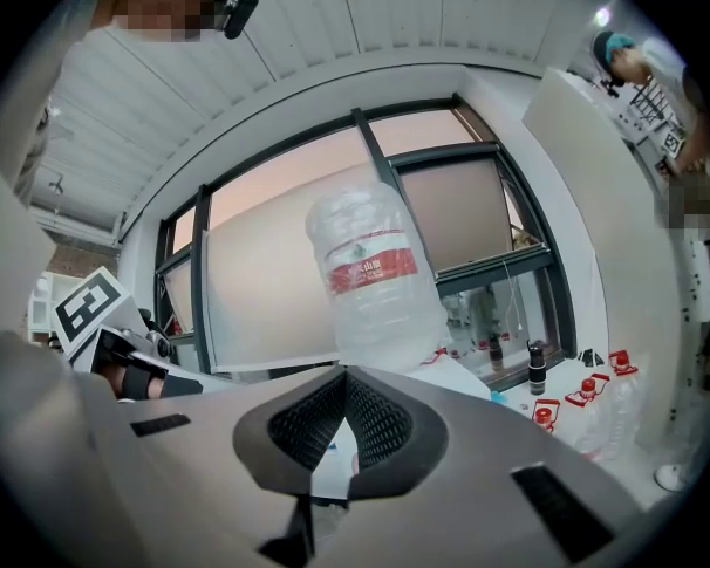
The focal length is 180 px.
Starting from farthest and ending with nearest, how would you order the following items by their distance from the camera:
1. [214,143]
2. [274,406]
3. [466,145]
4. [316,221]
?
[214,143] → [466,145] → [316,221] → [274,406]

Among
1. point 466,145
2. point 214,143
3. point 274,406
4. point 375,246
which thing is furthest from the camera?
point 214,143

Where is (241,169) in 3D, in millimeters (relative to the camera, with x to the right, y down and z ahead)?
(-1084, -1110, 1346)

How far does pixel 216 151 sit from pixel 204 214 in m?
0.627

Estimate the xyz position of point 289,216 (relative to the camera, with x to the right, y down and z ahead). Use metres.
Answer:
(-0.466, -0.489, 1.179)

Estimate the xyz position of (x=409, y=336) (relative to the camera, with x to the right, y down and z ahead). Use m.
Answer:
(0.106, 0.103, 0.330)

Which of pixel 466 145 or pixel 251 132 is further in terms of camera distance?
pixel 251 132

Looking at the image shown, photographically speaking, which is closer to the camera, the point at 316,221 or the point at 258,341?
the point at 316,221

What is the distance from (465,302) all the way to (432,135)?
1299mm

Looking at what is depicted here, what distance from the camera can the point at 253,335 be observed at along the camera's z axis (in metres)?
1.142

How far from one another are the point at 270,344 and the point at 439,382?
1.126m

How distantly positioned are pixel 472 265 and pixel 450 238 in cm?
23.3

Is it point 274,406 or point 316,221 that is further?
point 316,221

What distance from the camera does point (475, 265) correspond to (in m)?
0.852

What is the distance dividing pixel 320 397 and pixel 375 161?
1.279m

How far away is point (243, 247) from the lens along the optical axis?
4.068ft

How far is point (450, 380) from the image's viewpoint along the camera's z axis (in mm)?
300

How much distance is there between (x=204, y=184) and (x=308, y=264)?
5.364 ft

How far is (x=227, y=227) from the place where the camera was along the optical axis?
1314mm

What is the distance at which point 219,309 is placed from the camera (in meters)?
1.232

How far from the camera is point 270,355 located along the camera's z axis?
3.618 ft

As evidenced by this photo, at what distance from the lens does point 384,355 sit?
1.088 ft

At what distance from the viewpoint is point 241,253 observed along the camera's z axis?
4.058ft
